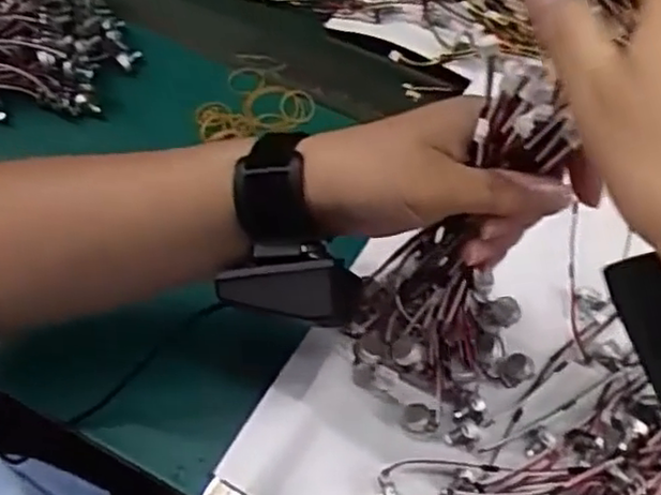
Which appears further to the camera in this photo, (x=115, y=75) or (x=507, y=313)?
(x=115, y=75)

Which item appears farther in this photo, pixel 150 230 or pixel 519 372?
pixel 519 372

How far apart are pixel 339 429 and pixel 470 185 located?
199mm

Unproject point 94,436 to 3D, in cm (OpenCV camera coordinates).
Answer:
(-14.5, 11.7, 45.7)

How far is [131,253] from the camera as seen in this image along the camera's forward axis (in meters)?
0.387

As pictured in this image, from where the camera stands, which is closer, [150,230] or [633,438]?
[150,230]

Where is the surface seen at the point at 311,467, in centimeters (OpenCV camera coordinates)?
(-1.1, 12.9, 43.4)

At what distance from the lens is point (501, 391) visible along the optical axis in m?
0.463

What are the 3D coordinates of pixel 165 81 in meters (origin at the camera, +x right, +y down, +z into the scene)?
(-0.134, -0.134, 0.602)

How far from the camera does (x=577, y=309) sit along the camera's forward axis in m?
0.489

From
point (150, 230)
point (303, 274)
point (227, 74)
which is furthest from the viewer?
point (227, 74)

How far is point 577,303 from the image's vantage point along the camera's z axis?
19.25 inches

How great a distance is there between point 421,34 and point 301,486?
1.199ft

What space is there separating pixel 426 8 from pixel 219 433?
0.375 meters

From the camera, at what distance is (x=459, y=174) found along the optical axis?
0.319m

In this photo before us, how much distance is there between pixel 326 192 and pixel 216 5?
1.214 ft

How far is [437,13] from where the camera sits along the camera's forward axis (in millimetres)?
601

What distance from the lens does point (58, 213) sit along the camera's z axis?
15.03 inches

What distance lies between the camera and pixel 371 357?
414mm

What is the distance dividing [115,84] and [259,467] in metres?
0.334

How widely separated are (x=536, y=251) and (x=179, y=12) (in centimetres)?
36.2

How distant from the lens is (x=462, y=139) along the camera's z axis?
32.6 centimetres

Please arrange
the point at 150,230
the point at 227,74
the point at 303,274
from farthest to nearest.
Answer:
the point at 227,74 → the point at 150,230 → the point at 303,274
